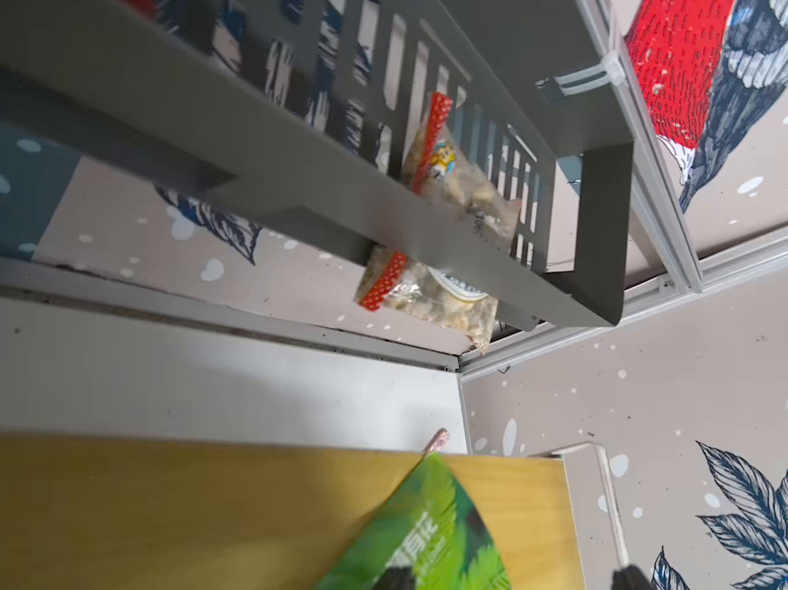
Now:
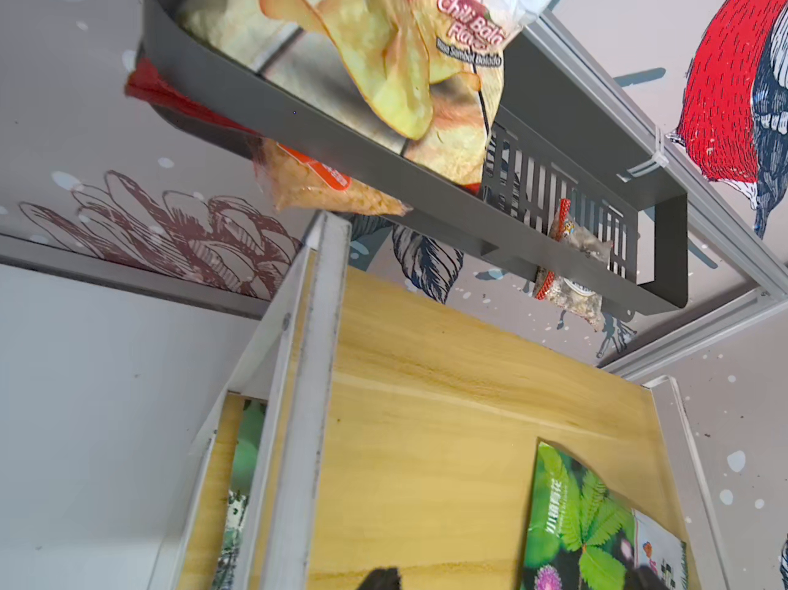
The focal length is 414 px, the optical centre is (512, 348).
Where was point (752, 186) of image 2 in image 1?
[689, 154]
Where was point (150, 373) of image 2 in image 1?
out of view
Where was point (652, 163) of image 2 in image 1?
[600, 72]
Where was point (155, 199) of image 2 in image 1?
out of view
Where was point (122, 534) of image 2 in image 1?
out of view
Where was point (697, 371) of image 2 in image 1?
[587, 361]
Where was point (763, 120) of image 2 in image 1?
[731, 59]
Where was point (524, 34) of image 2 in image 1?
out of view
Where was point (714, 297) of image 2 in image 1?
hidden
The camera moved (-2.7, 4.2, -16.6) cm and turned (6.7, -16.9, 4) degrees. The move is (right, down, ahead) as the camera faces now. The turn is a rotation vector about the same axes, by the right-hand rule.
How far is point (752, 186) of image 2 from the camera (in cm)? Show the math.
In image 1: (689, 154)
Lens distortion: small, but non-square pixels can throw off triangulation
Depth ≈ 52.7 cm
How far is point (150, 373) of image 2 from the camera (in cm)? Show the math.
In image 1: out of view, so can't triangulate
Depth ≈ 40.5 cm
